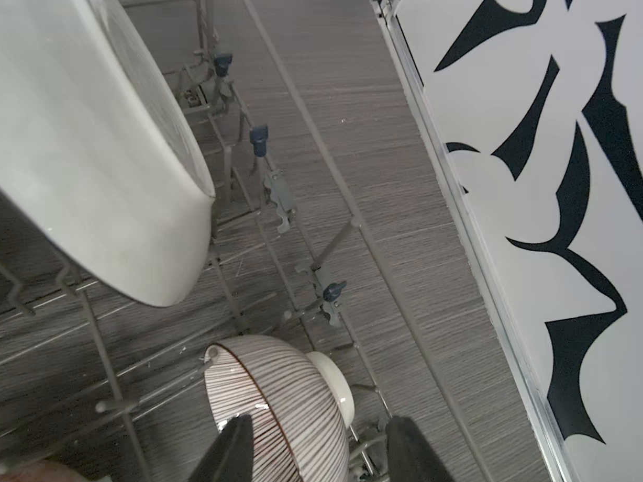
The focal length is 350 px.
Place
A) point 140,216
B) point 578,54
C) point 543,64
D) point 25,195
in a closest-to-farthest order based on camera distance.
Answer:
point 25,195 → point 140,216 → point 578,54 → point 543,64

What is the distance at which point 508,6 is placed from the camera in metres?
0.36

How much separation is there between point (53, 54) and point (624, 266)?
0.41 metres

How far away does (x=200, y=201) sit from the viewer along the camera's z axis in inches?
6.82

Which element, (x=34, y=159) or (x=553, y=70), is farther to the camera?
(x=553, y=70)

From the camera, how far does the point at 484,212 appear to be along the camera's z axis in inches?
17.32

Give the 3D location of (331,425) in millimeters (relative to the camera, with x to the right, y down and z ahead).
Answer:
(5, 84, 174)

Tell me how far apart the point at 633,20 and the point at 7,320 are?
0.52m

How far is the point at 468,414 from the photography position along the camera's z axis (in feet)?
1.07

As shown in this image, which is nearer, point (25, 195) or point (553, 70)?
point (25, 195)

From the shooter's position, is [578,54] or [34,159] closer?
[34,159]

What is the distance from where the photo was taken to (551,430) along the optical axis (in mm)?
376

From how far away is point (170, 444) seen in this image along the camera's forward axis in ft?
0.86

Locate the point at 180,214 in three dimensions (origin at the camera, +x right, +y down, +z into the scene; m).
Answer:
(-0.063, -0.011, 0.159)

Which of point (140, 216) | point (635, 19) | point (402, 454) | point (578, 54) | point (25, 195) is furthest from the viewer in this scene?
point (578, 54)

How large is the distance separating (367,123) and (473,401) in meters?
0.29

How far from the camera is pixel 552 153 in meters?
0.34

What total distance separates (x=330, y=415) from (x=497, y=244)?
0.34 metres

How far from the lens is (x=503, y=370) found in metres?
0.35

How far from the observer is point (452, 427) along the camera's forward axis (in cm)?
31.8

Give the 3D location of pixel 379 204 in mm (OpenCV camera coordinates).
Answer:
(62, -37, 374)

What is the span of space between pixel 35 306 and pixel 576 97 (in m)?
0.48

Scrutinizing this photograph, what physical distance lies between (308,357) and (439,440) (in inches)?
7.29
